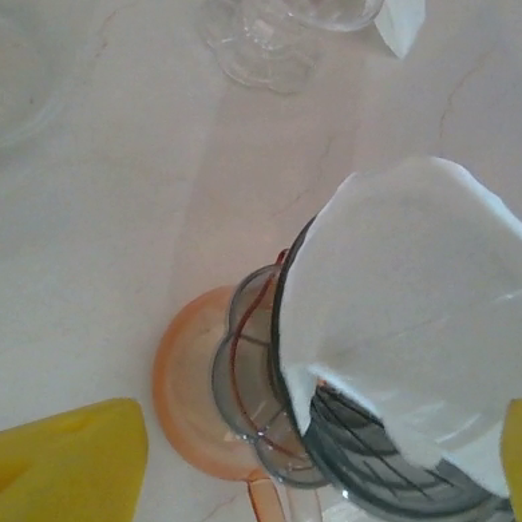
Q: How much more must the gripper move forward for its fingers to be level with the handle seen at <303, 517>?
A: 3.1in in the pointing direction.
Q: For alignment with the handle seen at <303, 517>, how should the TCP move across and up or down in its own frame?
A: You'd move 0.3in to the left and 5.3in down.
